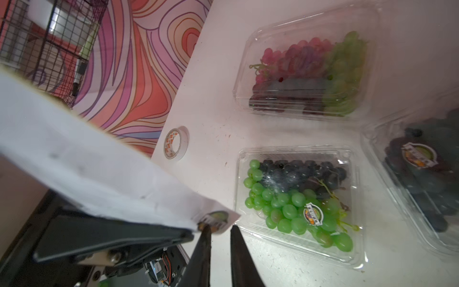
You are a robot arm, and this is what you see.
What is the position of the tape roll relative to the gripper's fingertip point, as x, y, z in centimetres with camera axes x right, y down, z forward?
-14.4, -5.4, 41.2

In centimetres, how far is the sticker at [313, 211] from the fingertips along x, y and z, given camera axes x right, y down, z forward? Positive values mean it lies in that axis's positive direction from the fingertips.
11.3, 2.9, 10.5

